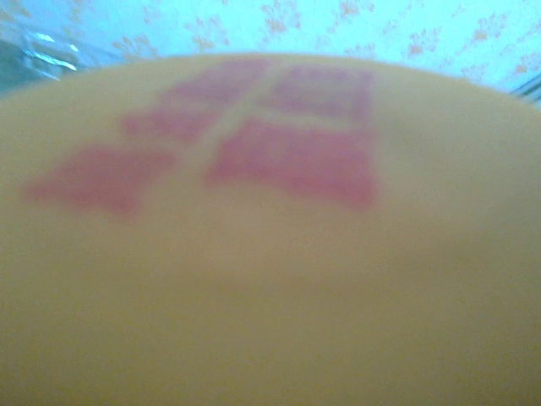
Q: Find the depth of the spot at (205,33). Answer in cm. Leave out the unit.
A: 41.4
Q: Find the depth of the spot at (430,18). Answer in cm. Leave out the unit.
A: 44.8
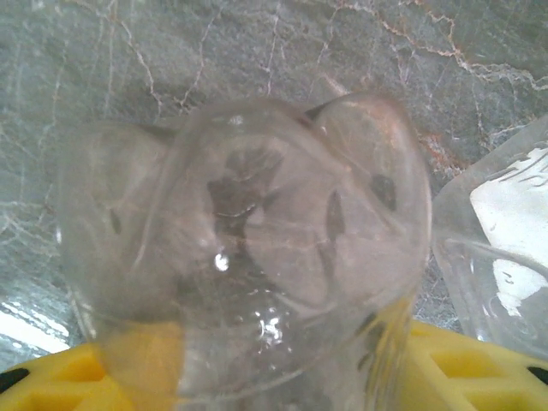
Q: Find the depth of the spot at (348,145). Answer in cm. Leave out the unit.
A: 10.2
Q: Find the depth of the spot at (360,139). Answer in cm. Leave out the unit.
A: 10.3
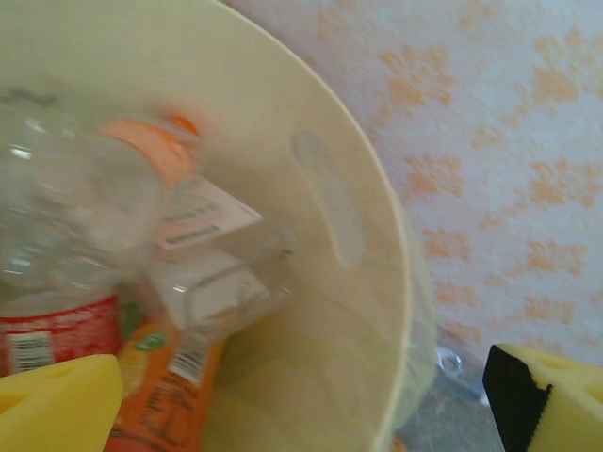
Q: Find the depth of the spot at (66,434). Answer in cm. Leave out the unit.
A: 7.6
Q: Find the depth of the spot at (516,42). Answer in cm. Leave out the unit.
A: 22.3
